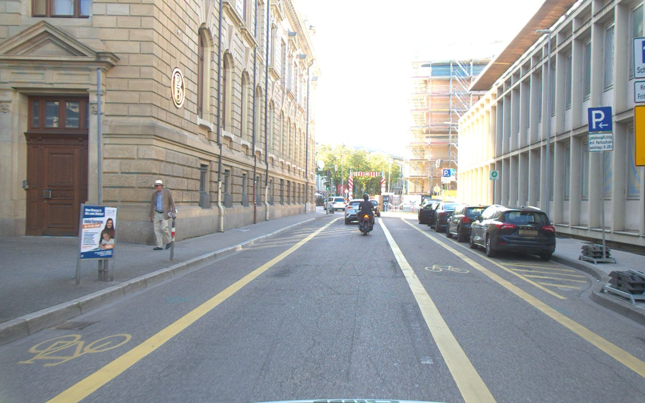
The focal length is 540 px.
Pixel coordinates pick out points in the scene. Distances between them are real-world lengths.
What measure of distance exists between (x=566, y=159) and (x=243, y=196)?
49.7ft

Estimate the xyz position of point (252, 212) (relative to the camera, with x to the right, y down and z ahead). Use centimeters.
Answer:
(-405, 73, 2911)

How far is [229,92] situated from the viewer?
82.5 feet

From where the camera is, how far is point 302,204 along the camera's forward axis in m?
51.1

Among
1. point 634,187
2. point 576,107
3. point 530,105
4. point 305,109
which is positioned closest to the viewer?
point 634,187

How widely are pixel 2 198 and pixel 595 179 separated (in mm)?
19524

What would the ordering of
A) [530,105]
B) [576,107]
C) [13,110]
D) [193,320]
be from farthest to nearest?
[530,105] > [576,107] > [13,110] > [193,320]

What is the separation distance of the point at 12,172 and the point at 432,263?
11.9m

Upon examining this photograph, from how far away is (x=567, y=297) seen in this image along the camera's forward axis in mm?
9219

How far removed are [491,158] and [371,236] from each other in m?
18.8

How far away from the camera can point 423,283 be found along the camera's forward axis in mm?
10006

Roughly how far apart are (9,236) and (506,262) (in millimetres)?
13297

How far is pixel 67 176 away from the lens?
1601cm

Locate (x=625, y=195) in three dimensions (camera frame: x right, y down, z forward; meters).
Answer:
(9.78, -0.09, 17.85)

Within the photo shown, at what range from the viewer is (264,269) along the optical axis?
38.4 ft

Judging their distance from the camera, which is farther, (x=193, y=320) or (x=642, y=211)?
(x=642, y=211)

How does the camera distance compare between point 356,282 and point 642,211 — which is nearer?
point 356,282

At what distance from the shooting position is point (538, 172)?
1077 inches

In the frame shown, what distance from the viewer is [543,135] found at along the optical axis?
84.2ft

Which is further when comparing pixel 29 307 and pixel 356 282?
pixel 356 282

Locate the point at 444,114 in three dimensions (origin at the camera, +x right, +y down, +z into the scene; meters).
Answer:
(15.20, -10.44, 70.42)

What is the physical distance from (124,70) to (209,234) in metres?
6.71

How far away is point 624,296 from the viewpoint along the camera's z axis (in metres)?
8.66
